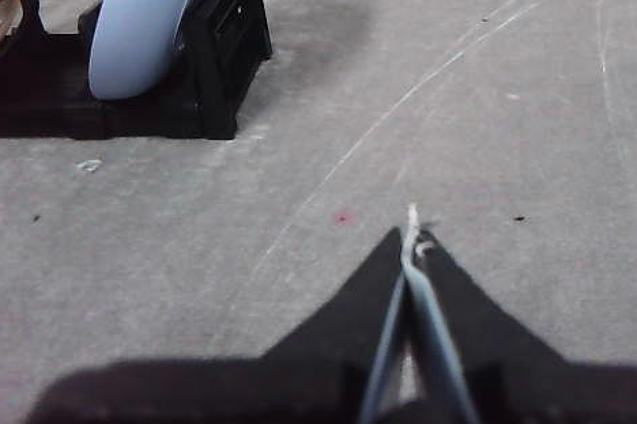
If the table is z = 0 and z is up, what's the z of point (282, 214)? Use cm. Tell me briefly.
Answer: Its height is 0.0 cm.
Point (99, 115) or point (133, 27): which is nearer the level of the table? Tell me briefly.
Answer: Point (99, 115) is lower.
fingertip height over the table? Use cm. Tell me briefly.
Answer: The tips are 11.6 cm up.
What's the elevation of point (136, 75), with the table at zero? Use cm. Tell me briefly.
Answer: It's 5.3 cm up.
